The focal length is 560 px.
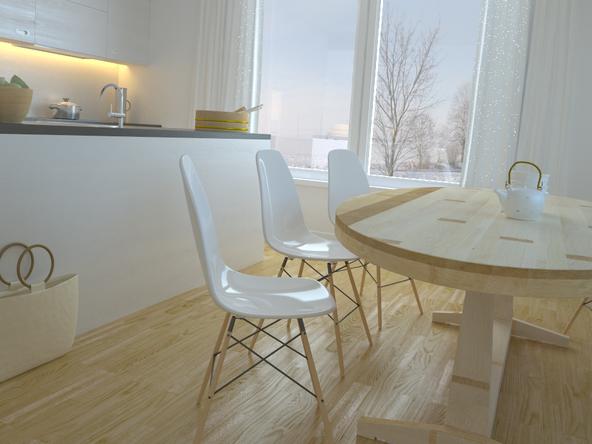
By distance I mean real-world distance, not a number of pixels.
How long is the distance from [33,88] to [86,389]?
3.72 meters

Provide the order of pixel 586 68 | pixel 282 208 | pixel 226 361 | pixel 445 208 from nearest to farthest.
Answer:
1. pixel 445 208
2. pixel 226 361
3. pixel 282 208
4. pixel 586 68

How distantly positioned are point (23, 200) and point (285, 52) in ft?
11.3

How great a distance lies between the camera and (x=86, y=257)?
256cm

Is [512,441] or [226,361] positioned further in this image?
[226,361]

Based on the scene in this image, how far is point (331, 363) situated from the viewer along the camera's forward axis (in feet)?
8.07

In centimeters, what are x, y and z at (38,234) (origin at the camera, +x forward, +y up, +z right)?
(230, -5, -106)

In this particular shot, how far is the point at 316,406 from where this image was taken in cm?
208

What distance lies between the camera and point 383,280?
3.88m

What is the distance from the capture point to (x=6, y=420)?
6.09ft

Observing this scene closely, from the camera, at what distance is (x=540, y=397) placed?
2269 millimetres

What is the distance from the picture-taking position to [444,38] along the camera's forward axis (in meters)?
4.53

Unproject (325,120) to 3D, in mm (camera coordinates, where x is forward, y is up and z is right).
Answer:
(5056, 929, 271)

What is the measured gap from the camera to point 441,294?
3621 millimetres

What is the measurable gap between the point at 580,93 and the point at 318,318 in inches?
107

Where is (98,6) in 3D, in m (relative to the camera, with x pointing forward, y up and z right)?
(4.97, 1.97, -1.80)

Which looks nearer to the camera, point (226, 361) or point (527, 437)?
point (527, 437)

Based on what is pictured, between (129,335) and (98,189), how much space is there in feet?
2.27

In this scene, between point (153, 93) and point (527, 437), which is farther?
point (153, 93)

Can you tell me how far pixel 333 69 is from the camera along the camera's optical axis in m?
4.96

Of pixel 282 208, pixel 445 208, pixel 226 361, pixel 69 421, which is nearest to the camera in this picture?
pixel 69 421

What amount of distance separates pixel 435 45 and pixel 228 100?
1955 mm

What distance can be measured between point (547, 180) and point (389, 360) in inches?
40.5
